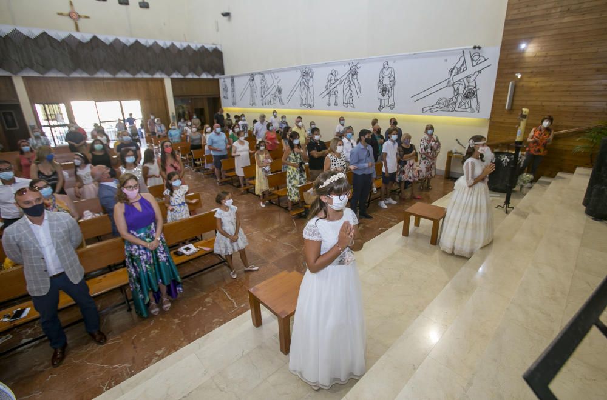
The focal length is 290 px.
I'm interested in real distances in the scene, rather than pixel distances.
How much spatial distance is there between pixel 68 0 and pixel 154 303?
58.1 ft

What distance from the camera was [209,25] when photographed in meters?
16.6

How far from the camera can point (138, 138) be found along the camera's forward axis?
1170cm

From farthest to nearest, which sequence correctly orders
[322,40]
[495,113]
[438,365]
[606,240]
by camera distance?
[322,40] → [495,113] → [606,240] → [438,365]

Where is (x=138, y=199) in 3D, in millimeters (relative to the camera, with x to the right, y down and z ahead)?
(-1836, -3, 3246)

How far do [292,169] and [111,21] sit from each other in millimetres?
15845

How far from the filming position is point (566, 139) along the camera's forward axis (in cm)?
661

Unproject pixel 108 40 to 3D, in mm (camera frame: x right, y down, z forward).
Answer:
(-8809, -7220, 13148)

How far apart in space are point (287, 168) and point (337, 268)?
445 cm

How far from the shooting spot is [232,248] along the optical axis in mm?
4184

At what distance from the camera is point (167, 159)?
5520 millimetres

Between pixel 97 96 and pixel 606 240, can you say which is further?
pixel 97 96

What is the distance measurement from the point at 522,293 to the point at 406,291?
1.20m

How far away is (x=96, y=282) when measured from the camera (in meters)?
3.63

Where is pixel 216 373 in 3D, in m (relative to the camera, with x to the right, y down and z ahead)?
(-0.76, 1.51, 2.54)

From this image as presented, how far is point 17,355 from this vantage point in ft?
10.2

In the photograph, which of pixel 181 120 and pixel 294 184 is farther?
pixel 181 120

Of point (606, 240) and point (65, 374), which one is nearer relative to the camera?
point (65, 374)

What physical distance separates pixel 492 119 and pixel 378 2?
204 inches

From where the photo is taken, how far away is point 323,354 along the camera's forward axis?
2150mm

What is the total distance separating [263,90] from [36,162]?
10962 millimetres

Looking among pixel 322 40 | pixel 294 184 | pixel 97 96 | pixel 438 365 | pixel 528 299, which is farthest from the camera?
pixel 97 96

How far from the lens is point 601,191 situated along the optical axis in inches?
150
